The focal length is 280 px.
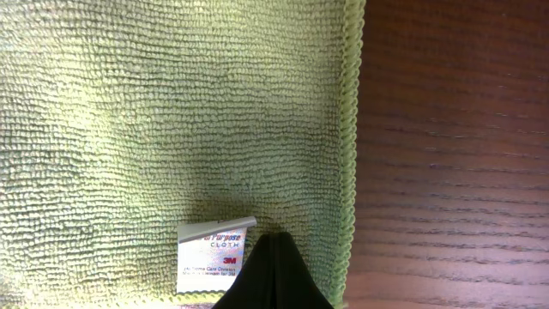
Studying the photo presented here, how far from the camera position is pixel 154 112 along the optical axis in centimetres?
7.7

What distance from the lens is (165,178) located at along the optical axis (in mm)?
82

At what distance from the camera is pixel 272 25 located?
0.076 m

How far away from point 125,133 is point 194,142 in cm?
1.9

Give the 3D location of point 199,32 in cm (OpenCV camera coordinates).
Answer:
(-1.9, -3.2, 7.4)

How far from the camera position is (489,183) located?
0.332 feet

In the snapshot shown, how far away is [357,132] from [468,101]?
4.1cm

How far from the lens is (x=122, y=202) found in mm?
82

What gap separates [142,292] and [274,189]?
5.4 centimetres

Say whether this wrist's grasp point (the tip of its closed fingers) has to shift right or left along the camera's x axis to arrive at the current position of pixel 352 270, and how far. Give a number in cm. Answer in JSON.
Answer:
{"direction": "right", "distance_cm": 3.0}

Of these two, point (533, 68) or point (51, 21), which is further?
point (533, 68)

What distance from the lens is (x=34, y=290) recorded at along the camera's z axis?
0.084 metres

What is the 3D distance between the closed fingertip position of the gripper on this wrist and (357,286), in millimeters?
36

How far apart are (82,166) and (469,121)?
0.405 ft

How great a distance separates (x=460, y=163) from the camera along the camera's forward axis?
0.321 feet

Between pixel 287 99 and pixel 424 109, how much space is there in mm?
47

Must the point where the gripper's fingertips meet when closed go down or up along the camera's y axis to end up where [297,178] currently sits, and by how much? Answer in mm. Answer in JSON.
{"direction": "up", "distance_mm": 27}

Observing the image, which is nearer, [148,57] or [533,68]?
[148,57]

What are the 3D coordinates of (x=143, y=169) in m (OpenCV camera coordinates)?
(-0.037, 0.005, 0.080)

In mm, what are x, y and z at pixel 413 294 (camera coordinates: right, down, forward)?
(55, 55, 107)

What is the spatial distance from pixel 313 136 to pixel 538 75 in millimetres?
82

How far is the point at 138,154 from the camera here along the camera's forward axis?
0.260 feet

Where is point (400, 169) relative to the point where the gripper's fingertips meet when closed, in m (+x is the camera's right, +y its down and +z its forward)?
(0.044, -0.029, 0.001)

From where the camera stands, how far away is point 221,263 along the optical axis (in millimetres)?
88
